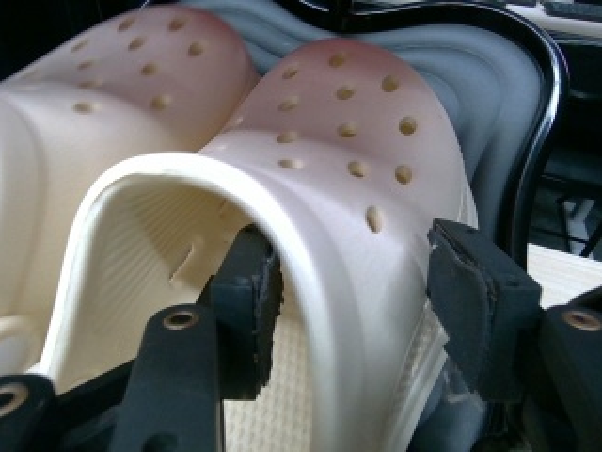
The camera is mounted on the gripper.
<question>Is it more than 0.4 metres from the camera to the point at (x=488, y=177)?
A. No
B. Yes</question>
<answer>A. No</answer>
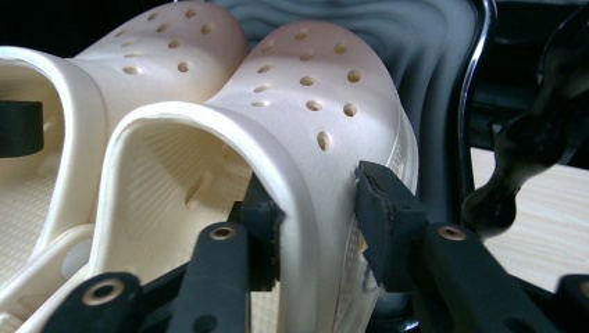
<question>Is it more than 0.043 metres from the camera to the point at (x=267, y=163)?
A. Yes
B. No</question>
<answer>A. Yes</answer>
